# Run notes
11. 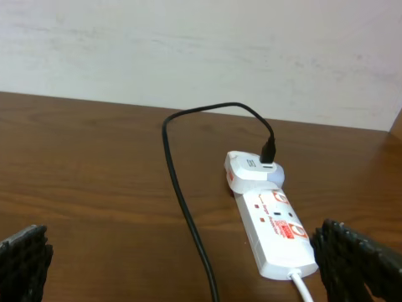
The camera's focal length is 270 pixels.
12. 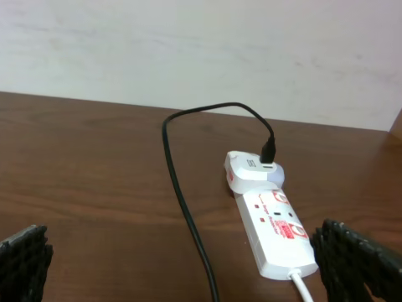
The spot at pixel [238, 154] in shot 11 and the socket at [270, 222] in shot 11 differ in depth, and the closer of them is the socket at [270, 222] in shot 11.
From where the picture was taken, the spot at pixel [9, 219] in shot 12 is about 284 mm away.
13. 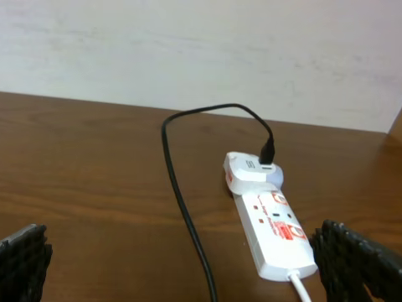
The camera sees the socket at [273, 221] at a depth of 327 mm.
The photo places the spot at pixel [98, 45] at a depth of 527 mm.
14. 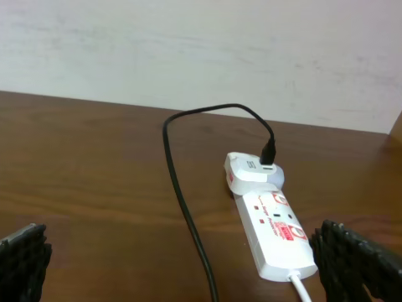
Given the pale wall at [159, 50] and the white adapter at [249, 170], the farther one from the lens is the pale wall.
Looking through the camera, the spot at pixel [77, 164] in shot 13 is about 388 mm away.
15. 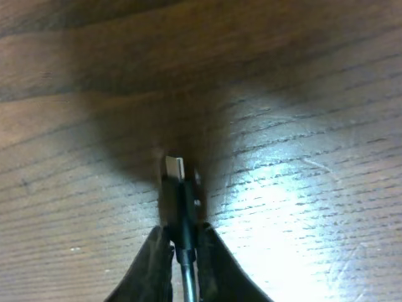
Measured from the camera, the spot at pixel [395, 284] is 111 mm away.
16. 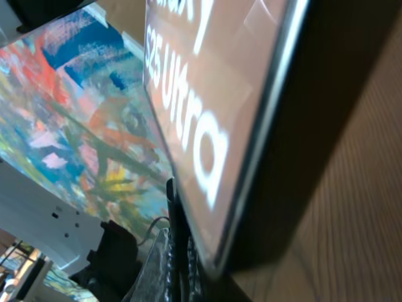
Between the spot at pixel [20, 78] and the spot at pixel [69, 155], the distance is 394 mm.
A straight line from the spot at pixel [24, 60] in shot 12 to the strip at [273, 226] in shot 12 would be 562 mm long.
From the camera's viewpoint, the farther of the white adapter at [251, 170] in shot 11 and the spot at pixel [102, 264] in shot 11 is the white adapter at [251, 170] in shot 11.
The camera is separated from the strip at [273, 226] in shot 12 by 319 mm.
